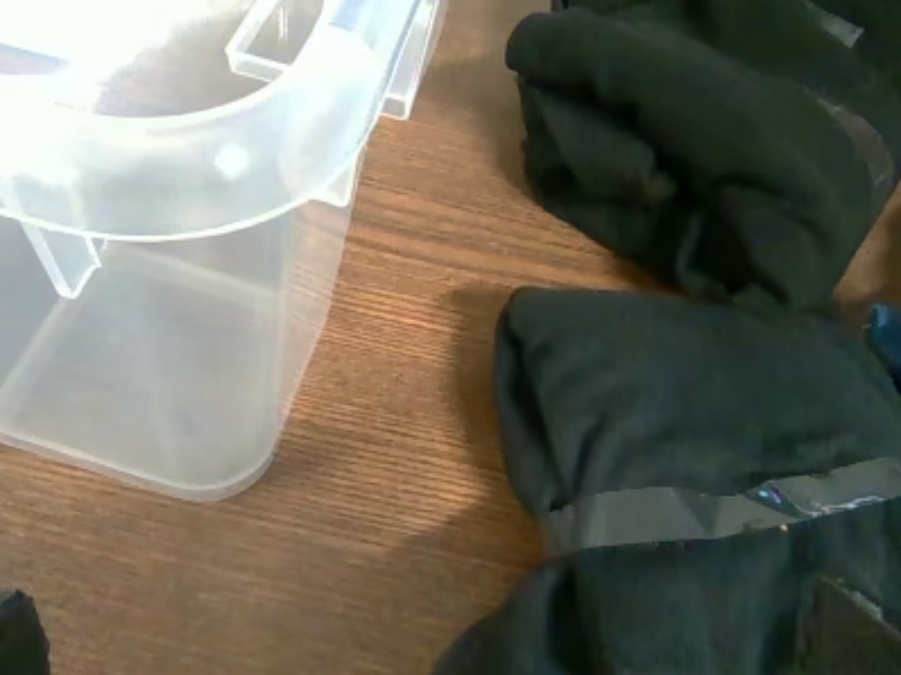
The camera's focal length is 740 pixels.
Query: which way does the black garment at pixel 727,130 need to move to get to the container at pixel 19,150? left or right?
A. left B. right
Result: A
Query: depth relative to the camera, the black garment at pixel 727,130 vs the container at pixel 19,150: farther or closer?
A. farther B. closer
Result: A
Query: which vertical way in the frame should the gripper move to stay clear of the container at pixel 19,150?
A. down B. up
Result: A
